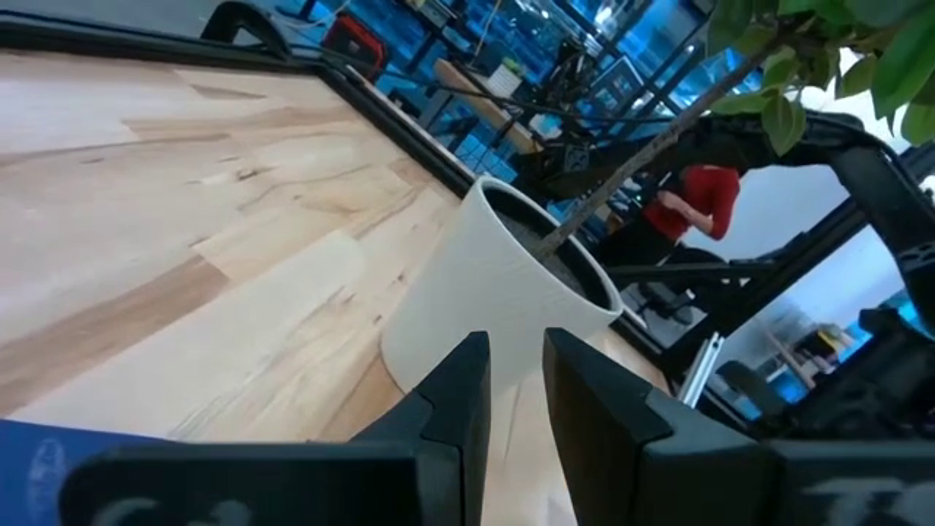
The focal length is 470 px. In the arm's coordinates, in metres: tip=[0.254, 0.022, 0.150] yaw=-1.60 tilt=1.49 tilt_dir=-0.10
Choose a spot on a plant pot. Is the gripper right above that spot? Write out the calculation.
Plant pot: at (491, 298)
Spot straight below the gripper: below the picture
Gap right in the picture ≈ 0.049 m
Gap up in the picture ≈ 0.153 m
Picture right, in the arm's axes = (cos(yaw), sin(yaw)) = (cos(-1.60), sin(-1.60)) = (-0.029, -1.000)
Picture up, in the arm's axes = (-sin(yaw), cos(yaw)) = (1.000, -0.029)
Move = gap right × picture right + gap up × picture up = 0.049 × (-0.029, -1.000) + 0.153 × (1.000, -0.029) = (0.152, -0.053) m
Goal = tip + move = (0.254, 0.022) + (0.152, -0.053) = (0.406, -0.031) m
Length of the move = √(0.152² + (-0.053)²) = 0.161 m
Lined up (within 0.02 m)? 0.161 ≥ 0.02, so no
